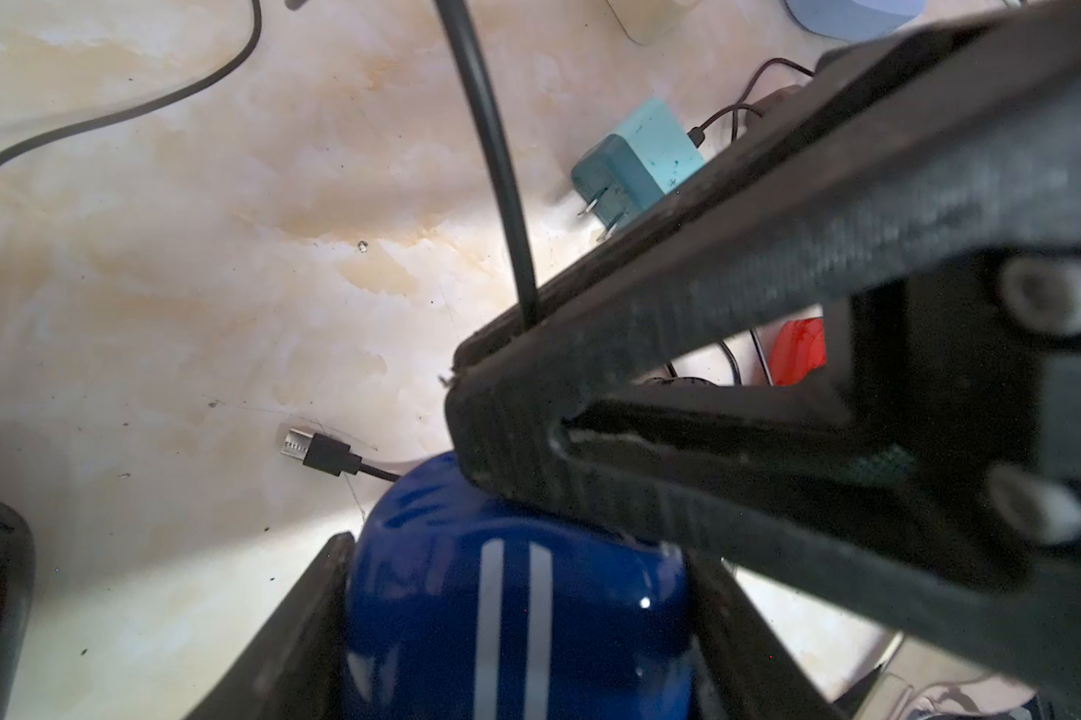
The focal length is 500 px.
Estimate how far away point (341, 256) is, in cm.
17.4
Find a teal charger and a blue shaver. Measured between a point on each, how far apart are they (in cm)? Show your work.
Teal charger: at (630, 167), depth ≈ 19.8 cm
Blue shaver: at (510, 636), depth ≈ 6.5 cm
Offset across the image ≈ 10.1 cm
Depth offset = 19.8 - 6.5 = 13.3 cm
Total distance = sqrt(offset across the image^2 + depth offset^2) = sqrt(10.1^2 + 13.3^2) = 16.7 cm
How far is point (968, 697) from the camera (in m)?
0.23
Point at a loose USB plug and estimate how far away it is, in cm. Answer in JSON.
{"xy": [316, 452], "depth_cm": 15.8}
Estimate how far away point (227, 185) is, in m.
0.16
